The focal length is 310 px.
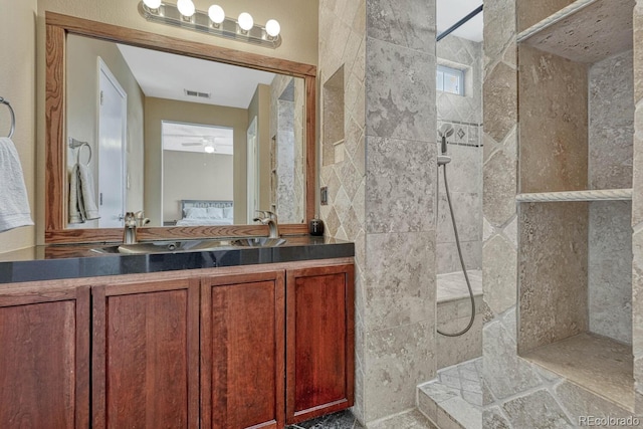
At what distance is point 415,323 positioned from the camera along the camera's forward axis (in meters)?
1.67

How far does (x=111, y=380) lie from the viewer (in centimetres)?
115

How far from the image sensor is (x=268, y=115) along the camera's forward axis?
207 centimetres

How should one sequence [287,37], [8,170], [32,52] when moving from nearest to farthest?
[8,170], [32,52], [287,37]

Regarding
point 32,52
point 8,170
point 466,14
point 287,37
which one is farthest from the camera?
point 466,14

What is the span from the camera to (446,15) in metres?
2.52

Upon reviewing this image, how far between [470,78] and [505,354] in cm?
279

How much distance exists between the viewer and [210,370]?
4.28 feet

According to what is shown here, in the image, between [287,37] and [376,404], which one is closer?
[376,404]

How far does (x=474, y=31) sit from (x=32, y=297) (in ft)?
11.6

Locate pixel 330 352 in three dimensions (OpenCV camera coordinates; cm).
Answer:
(4, 70, 156)

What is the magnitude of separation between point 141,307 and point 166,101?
1.24 meters

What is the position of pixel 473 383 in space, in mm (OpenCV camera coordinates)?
(896, 994, 1808)

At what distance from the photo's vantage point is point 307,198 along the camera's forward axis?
2.12 metres

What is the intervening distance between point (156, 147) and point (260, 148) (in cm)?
62

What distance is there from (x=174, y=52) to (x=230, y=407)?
1.90 metres

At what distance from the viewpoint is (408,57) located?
63.9 inches

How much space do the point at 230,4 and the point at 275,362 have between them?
2.07 metres

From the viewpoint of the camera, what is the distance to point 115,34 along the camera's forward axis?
5.39 feet

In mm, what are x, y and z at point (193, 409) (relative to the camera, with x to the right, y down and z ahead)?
(-533, 811, 1277)

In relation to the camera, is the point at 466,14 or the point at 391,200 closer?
the point at 391,200

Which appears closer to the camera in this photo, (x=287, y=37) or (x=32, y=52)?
(x=32, y=52)

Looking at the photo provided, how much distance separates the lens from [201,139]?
1.91 metres
